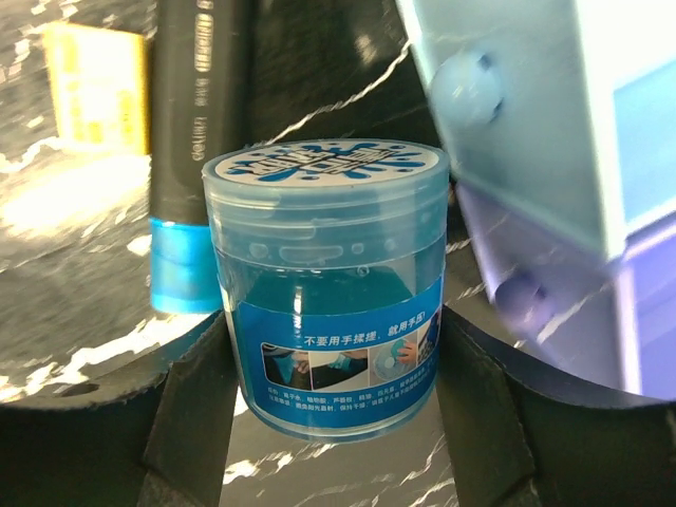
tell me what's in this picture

two black gripper fingers hold a see-through blue jar with a printed label, with a black and blue marker-like object, a small yellow square item, and light blue and purple bins around it on a dark marbled surface.

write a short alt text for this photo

a gripper holds a round blue jar above a dark marbled surface.

Given the round blue jar at [322, 285] and the black marker at [201, 106], return the one farther from the camera. Format: JSON

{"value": "black marker"}

What's the depth to the blue bin at [560, 116]? Report lengths in centimetres. Format: JSON

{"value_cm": 8.0}

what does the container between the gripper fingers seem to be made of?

clear bluish plastic

